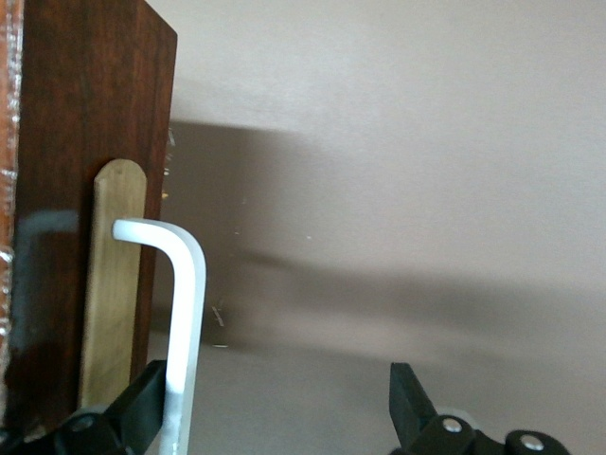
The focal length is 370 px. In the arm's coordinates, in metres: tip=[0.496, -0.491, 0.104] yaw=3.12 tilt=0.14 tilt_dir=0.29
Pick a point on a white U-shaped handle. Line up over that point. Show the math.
White U-shaped handle: pixel (169, 237)
Spot straight below the gripper: (312, 295)
Error right in the picture ≈ -0.031 m
Error up in the picture ≈ 0.065 m
Picture right, in the arm's axes = (cos(yaw), sin(yaw)) = (cos(3.12), sin(3.12)) = (-1.000, 0.022)
Picture up, in the arm's axes = (-sin(yaw), cos(yaw)) = (-0.022, -1.000)
Move = error right × picture right + error up × picture up = -0.031 × (-1.000, 0.022) + 0.065 × (-0.022, -1.000) = (0.030, -0.066) m
New position = tip + move = (0.496, -0.491) + (0.030, -0.066) = (0.526, -0.557) m
Distance to move = √(0.030² + (-0.066)²) = 0.072 m
Lined up already (within 0.02 m)? 0.072 ≥ 0.02, so no
